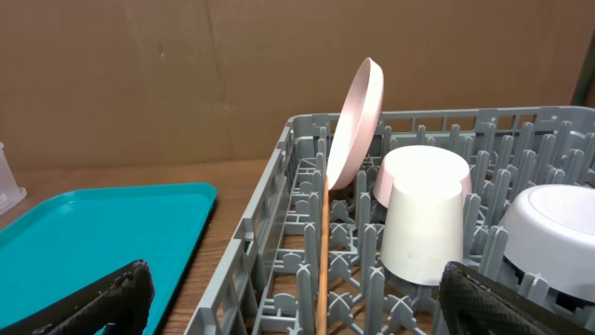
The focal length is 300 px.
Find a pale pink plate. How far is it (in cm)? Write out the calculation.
Position in the image: (360, 131)
Edges: (335, 188), (377, 64)
Span in the image = √((377 − 335)² + (188 − 64)²) = 131 px
Real span ≈ 15.8 cm
Depth = focal length × real span / span in the image = 300 × 15.8 / 131 = 36.2 cm
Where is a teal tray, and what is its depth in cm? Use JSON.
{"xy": [94, 229], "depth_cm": 44.7}
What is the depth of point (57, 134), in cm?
64.1
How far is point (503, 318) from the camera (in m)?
0.07
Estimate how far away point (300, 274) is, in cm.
21.5
